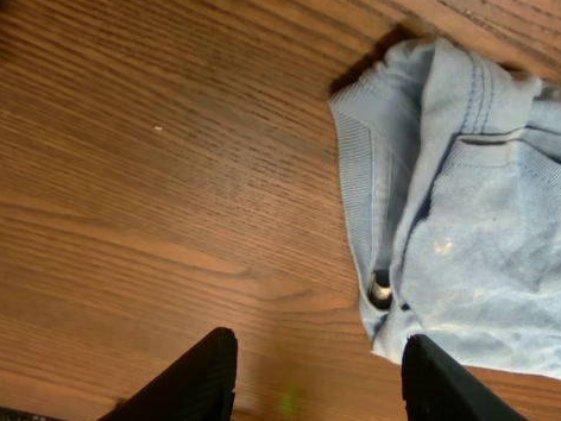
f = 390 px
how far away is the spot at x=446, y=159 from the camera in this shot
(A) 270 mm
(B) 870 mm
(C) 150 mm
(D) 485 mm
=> (C)
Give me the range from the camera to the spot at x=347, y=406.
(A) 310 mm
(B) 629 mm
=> (A)
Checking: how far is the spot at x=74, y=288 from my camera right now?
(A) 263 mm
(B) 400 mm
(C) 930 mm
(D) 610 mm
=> (A)
